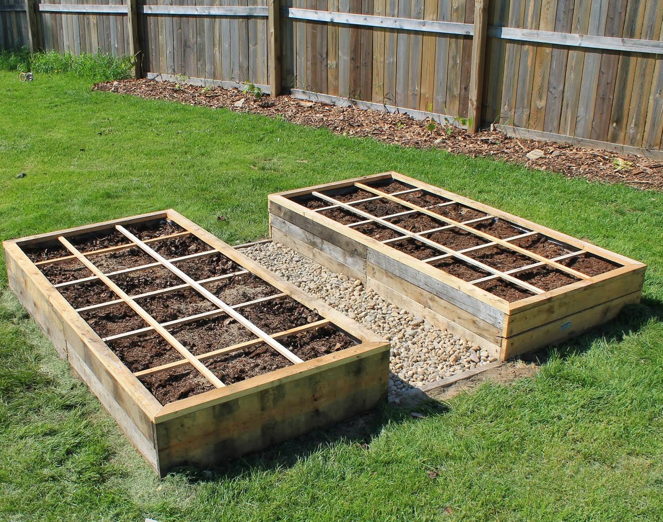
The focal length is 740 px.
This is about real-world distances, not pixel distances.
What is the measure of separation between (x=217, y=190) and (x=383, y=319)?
9.85 ft

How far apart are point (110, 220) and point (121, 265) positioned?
0.93m

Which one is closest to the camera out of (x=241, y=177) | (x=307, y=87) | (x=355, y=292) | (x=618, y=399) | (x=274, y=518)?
(x=274, y=518)

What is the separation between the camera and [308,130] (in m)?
9.25

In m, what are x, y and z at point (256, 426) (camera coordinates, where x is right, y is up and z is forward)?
(-0.36, -0.79, 3.52)

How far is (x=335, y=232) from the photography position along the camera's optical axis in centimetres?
560

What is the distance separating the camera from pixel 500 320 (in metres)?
4.32

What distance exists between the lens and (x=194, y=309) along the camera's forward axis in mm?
4520

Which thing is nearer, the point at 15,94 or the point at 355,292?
the point at 355,292

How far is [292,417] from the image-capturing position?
11.9ft

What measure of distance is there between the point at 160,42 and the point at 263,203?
6214 mm

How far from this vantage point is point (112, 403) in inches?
147

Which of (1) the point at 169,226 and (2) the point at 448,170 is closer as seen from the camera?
(1) the point at 169,226

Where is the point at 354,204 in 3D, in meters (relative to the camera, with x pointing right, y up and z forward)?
(0.20, 0.48, 6.25)

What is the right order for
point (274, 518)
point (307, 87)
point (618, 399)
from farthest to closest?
point (307, 87) > point (618, 399) > point (274, 518)

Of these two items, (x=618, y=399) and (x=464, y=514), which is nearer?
(x=464, y=514)

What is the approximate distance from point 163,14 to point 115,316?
867 centimetres

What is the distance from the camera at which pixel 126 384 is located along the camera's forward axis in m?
3.49

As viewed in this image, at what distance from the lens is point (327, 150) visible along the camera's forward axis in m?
8.55

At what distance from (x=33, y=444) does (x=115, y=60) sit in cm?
1031

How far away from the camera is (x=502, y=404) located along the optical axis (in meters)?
3.94

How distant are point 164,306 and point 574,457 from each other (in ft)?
8.27

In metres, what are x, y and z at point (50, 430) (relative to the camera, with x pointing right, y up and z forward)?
(-1.42, -0.86, 3.71)
